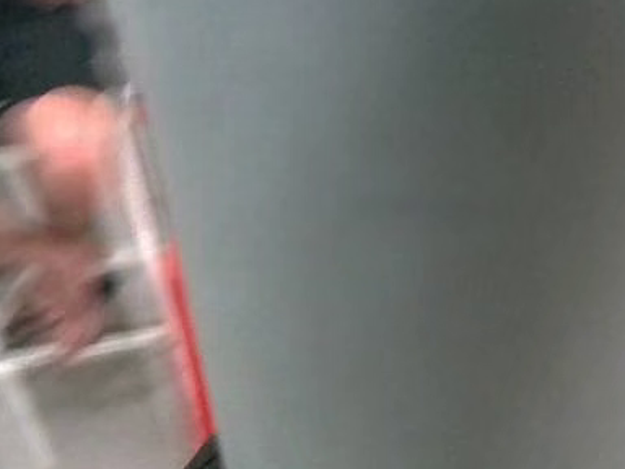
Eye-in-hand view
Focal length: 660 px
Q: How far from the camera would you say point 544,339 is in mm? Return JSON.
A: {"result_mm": 45}
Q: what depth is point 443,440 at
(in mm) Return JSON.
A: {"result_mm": 49}
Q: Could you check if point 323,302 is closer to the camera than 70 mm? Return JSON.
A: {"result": true}
